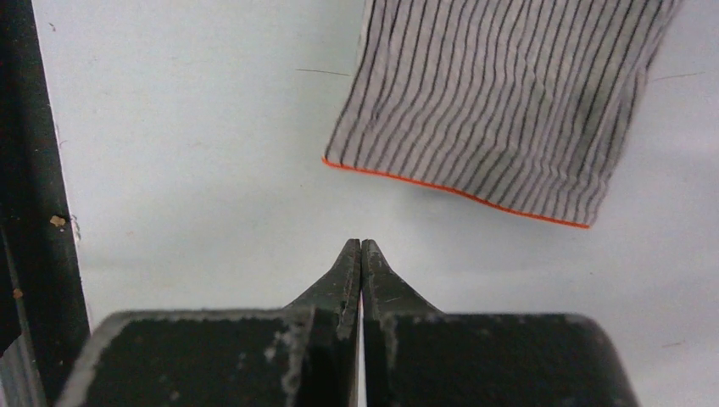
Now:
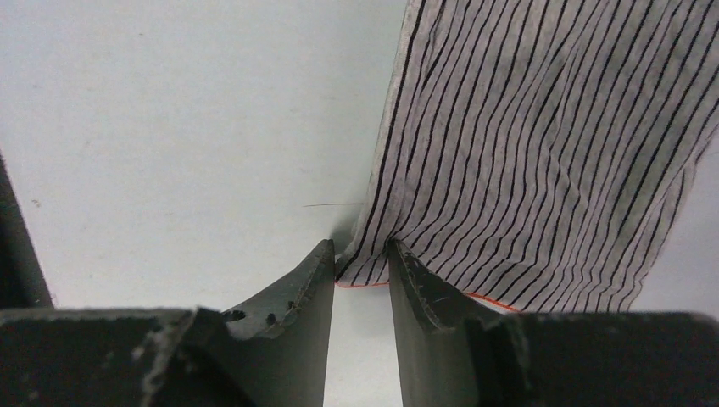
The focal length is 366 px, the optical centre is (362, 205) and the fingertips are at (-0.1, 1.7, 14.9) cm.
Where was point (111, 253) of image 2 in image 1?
[117, 89]
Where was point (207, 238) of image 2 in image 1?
[207, 88]
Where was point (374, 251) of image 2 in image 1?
[362, 119]
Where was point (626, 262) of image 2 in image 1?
[590, 160]
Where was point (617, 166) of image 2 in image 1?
[578, 68]
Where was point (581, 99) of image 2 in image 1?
[543, 2]
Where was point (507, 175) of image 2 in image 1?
[479, 60]
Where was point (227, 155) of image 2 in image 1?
[231, 6]
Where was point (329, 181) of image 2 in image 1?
[321, 46]
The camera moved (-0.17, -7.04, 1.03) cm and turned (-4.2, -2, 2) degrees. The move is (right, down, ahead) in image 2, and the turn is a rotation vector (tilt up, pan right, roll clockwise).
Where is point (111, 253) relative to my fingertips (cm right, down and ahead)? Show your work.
Match in image 1: (117, 89)
Lens distortion: small
With the camera's turn undone = (117, 89) rotated by (4.2, 2, -2) degrees = (125, 70)
Disparity in y = 70 - 253 = -183 px
Pixels from centre = 70 - 205 = -135 px
Depth = (focal length * move down - pixels from centre * move ahead) / disparity = (366 * (-7.04) - (-135) * 1.03) / (-183) = (-2576.64 - (-139.05)) / (-183) = -2437.59 / (-183) = 13.3 cm
Right of the camera = (x - centre x) * depth / focal length = (111 - 362) * 13.3 / 366 = -9.1 cm
Down from the camera = (y - centre y) * depth / focal length = (253 - 205) * 13.3 / 366 = 1.7 cm
Offset = (right, down, depth) - fingertips = (-9.1, 1.7, 13.3) - (-0.1, 1.7, 14.9) = (-9.0, 0.0, -1.6) cm
Would the fingertips close on that exact spot? no
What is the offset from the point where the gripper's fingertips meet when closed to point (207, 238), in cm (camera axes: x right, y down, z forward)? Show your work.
Match in image 1: (207, 88)
Lens distortion: small
With the camera's turn undone = (207, 88) rotated by (4.2, 2, -2) degrees = (214, 65)
Disparity in y = 65 - 238 = -173 px
Pixels from centre = 65 - 205 = -140 px
Depth = (focal length * move down - pixels from centre * move ahead) / disparity = (366 * (-7.04) - (-140) * 1.03) / (-173) = (-2576.64 - (-144.2)) / (-173) = -2432.44 / (-173) = 14.1 cm
Right of the camera = (x - centre x) * depth / focal length = (207 - 362) * 14.1 / 366 = -6.0 cm
Down from the camera = (y - centre y) * depth / focal length = (238 - 205) * 14.1 / 366 = 1.3 cm
Offset = (right, down, depth) - fingertips = (-6.0, 1.3, 14.1) - (-0.1, 1.7, 14.9) = (-5.9, -0.4, -0.8) cm
Would the fingertips close on that exact spot? no
